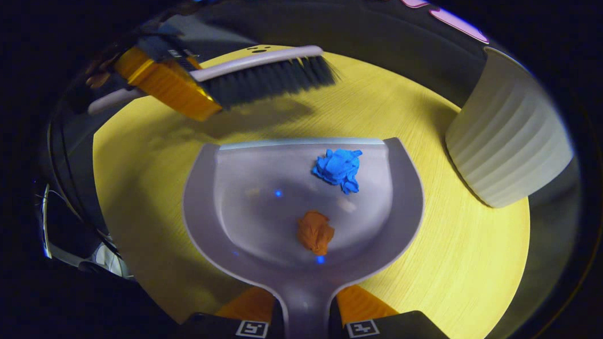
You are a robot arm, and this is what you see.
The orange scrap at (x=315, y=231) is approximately 3.3 cm in width.
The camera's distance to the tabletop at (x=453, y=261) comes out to 13.3 cm.
